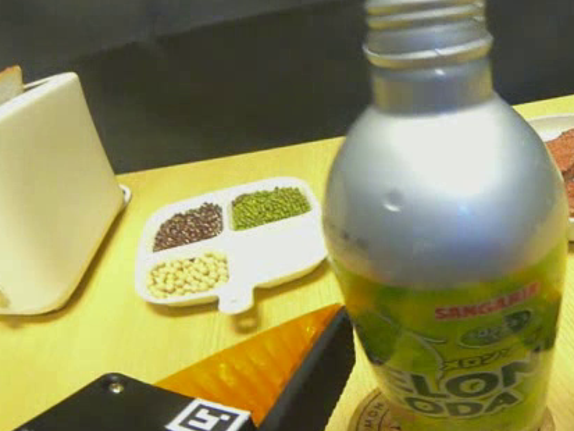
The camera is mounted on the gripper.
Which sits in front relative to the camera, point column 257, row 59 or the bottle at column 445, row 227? bottle at column 445, row 227
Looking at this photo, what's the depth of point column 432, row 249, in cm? 9
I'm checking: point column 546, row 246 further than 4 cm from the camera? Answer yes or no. Yes
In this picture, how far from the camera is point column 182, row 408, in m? 0.09
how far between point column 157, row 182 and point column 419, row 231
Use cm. 48
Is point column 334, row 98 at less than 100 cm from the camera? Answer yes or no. Yes
